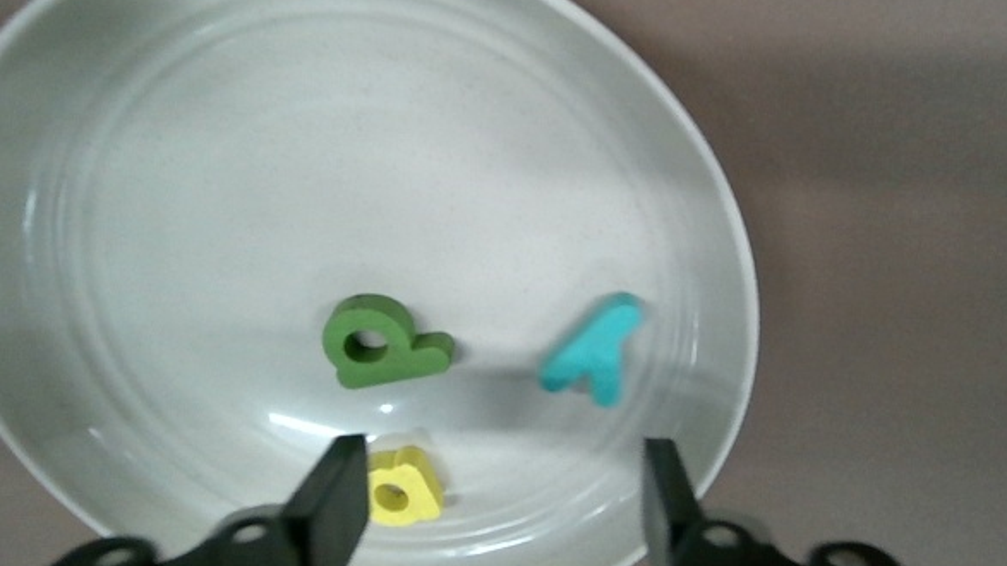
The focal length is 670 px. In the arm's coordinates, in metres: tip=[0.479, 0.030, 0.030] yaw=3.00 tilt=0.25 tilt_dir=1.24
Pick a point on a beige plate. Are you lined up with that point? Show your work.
Beige plate: pixel (258, 124)
Where the gripper would land: (519, 400)
Gap right in the picture ≈ -0.061 m
Gap up in the picture ≈ 0.081 m
Picture right, in the arm's axes = (cos(yaw), sin(yaw)) = (cos(3.00), sin(3.00)) = (-0.990, 0.141)
Picture up, in the arm's axes = (-sin(yaw), cos(yaw)) = (-0.141, -0.990)
Move = gap right · picture right + gap up · picture up = -0.061 · (-0.990, 0.141) + 0.081 · (-0.141, -0.990) = (0.049, -0.089) m
Target = tip + move = (0.479, 0.030) + (0.049, -0.089) = (0.528, -0.059) m
Distance to move = √(0.049² + (-0.089)²) = 0.102 m
Lined up (within 0.02 m)? 0.102 ≥ 0.02, so no
